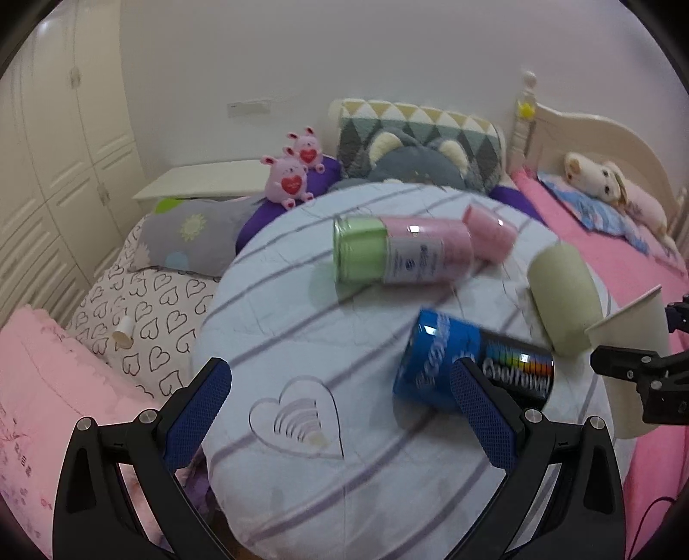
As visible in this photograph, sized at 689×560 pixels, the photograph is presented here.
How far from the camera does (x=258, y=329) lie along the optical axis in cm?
22.4

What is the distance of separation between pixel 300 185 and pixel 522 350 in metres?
0.628

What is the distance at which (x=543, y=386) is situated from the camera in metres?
0.124

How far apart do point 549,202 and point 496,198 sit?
26.6 centimetres

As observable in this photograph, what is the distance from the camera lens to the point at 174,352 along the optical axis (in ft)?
2.177

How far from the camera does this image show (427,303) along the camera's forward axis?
24.7cm

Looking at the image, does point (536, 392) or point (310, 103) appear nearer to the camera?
point (536, 392)

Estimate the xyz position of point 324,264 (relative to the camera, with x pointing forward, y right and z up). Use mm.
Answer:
(286, -15, 20)

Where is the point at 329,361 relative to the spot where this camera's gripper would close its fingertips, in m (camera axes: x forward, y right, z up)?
(0.073, -0.007, -0.026)

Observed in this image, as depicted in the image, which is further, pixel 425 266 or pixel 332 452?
pixel 425 266

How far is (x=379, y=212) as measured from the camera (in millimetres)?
365

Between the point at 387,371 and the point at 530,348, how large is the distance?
110mm

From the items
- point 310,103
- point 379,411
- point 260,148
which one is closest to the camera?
point 379,411

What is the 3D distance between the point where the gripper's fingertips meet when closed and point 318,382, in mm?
73

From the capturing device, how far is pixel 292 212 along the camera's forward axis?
0.370m

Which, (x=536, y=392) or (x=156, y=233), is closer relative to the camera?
(x=536, y=392)

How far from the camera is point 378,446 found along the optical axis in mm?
154

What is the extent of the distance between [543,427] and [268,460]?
0.528 feet

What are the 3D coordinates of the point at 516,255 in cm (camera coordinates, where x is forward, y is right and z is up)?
(30.5, 24.4, 3.9)

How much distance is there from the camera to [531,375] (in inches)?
5.06

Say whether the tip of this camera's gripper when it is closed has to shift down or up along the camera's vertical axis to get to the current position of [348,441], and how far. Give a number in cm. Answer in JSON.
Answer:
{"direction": "down", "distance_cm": 7.2}

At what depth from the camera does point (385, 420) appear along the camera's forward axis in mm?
168

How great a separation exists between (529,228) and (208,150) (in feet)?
5.048

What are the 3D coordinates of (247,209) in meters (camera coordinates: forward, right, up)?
(0.879, -0.321, 0.261)

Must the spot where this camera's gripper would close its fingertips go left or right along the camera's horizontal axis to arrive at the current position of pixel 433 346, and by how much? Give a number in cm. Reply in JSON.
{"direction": "right", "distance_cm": 5.6}

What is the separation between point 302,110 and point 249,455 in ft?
4.206

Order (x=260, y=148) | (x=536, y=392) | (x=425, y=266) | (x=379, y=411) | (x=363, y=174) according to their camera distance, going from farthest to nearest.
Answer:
(x=260, y=148) > (x=363, y=174) > (x=425, y=266) > (x=379, y=411) > (x=536, y=392)
